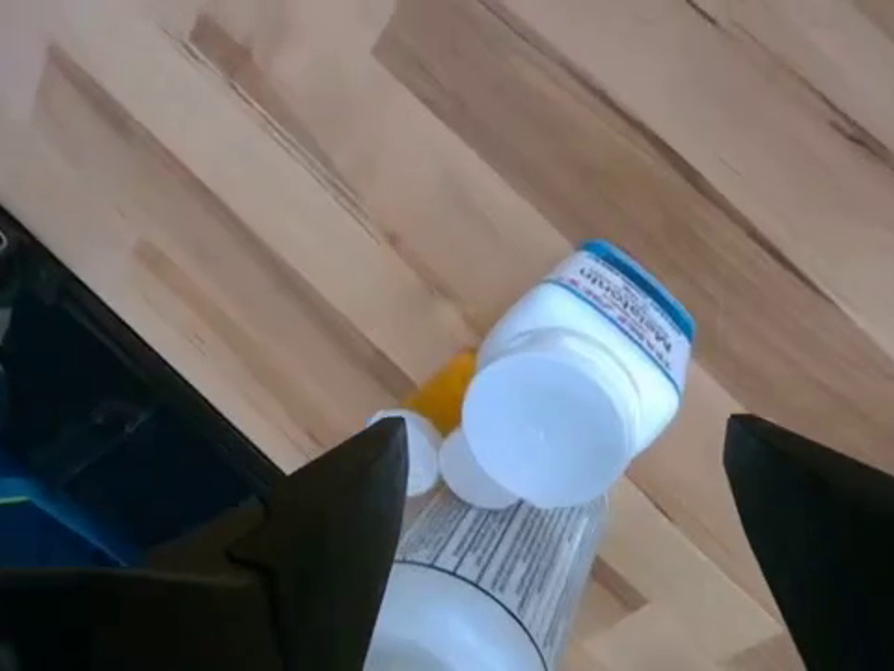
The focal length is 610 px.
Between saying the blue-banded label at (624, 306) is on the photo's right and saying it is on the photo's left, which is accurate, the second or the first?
The first.
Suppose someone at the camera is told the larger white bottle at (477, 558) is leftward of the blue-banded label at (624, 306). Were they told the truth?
Yes.
